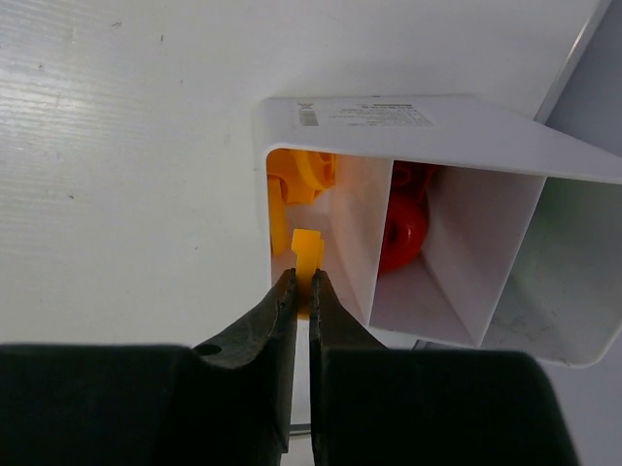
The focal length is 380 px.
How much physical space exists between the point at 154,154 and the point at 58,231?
78 millimetres

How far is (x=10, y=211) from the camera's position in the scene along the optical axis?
0.21 m

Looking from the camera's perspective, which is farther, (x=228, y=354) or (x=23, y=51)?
(x=23, y=51)

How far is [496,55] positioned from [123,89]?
0.689ft

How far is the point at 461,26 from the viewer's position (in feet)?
0.69

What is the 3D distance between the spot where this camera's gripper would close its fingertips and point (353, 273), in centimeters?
6.5

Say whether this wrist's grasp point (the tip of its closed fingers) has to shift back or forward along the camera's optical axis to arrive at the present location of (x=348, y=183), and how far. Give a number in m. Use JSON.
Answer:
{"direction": "forward", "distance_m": 0.056}

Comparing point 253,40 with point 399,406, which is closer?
point 399,406

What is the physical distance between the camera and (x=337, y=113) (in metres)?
0.19

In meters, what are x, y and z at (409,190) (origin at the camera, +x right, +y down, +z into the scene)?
(0.050, -0.022, 0.211)

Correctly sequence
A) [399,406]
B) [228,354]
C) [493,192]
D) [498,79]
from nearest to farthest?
[399,406] < [228,354] < [493,192] < [498,79]

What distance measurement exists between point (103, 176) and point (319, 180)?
4.83 inches

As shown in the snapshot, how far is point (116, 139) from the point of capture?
0.675ft

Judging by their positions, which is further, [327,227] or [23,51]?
[327,227]

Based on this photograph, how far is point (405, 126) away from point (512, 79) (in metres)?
0.11

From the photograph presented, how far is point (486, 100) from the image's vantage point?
23.4 cm

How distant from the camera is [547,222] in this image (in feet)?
0.65

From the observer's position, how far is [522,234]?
0.15 m

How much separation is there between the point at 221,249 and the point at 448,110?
0.17 metres

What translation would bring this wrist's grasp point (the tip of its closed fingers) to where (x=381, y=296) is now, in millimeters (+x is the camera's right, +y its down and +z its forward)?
(40, 18, 62)

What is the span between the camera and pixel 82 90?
0.19 m

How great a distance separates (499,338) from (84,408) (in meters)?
0.20

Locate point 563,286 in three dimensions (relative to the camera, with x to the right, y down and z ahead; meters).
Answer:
(0.123, 0.028, 0.191)

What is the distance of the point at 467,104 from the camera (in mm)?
219

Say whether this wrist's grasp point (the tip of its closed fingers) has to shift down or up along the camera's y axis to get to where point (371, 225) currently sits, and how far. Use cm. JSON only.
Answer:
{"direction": "up", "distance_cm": 2.1}

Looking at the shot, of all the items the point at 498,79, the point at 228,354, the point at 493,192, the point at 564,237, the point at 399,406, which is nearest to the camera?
the point at 399,406

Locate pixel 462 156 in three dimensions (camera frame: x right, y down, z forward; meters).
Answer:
(0.053, -0.028, 0.142)
